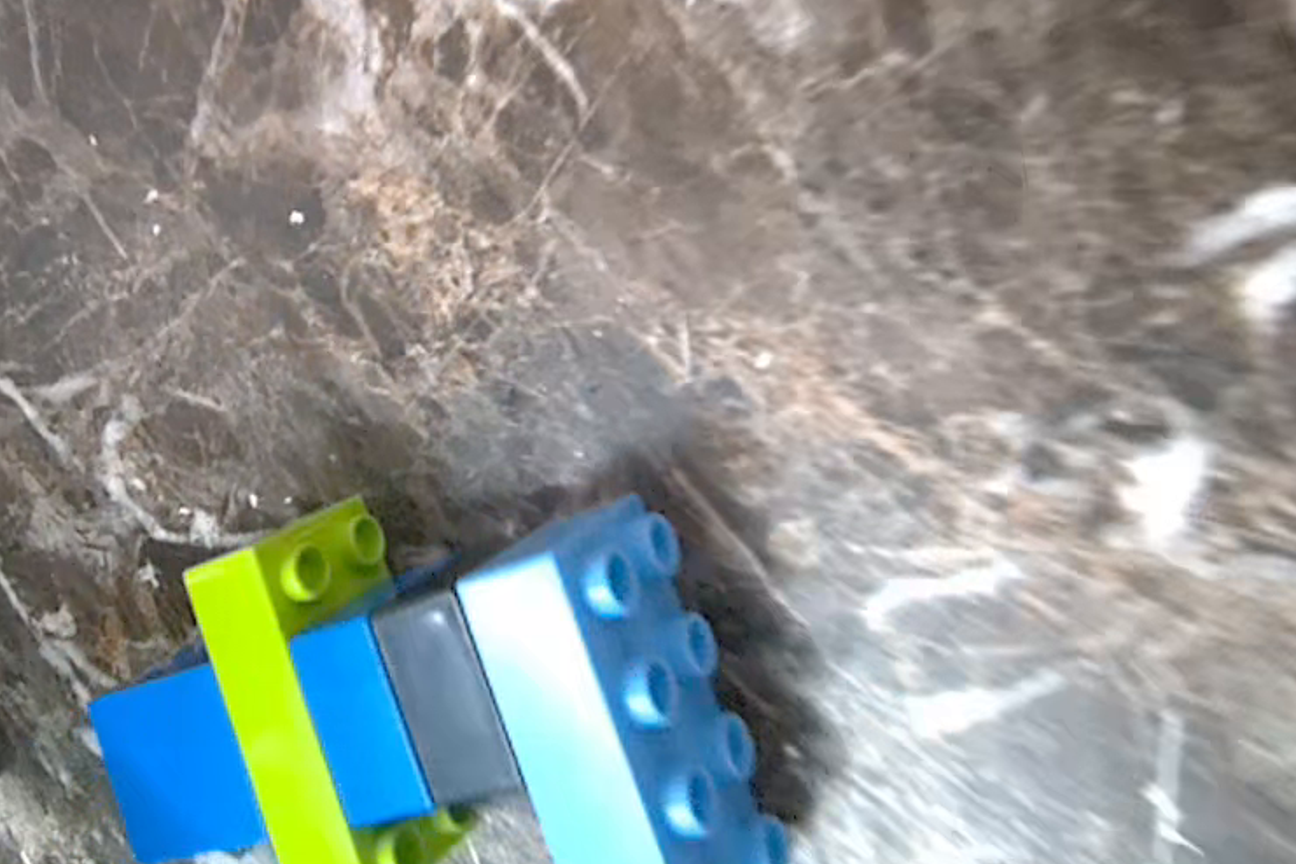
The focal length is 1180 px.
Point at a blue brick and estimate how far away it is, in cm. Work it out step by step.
Location: (593, 646)
Edge pixels: (530, 799), (739, 722)
Size in the image = √((739 - 530)² + (799 - 722)²) = 223 px
Actual size ≈ 3.5 cm
Distance from the camera = focal length · actual size / size in the image = 1180 · 3.5 / 223 = 18.5 cm
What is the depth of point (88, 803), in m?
0.288
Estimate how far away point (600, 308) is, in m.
0.202
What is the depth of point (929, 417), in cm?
17.6
